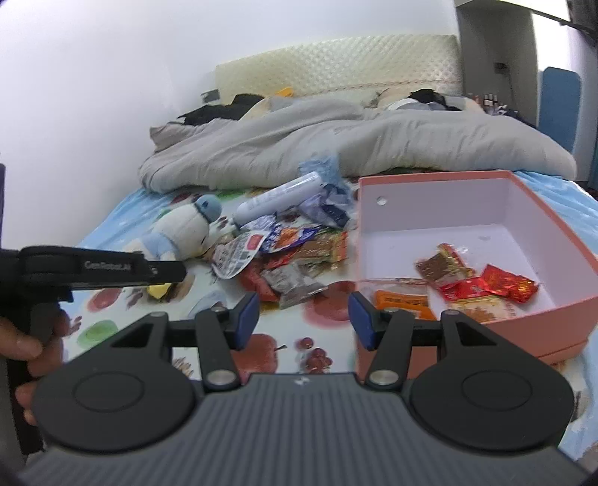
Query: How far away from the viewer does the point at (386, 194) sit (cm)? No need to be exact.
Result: 50 centimeters
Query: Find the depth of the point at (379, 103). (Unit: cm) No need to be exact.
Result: 158 centimeters
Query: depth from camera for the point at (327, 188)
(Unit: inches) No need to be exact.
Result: 25 inches
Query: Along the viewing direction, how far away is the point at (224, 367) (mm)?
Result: 61 millimeters
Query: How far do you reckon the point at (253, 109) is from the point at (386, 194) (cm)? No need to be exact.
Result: 101 centimeters
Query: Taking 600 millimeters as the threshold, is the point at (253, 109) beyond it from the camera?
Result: Yep
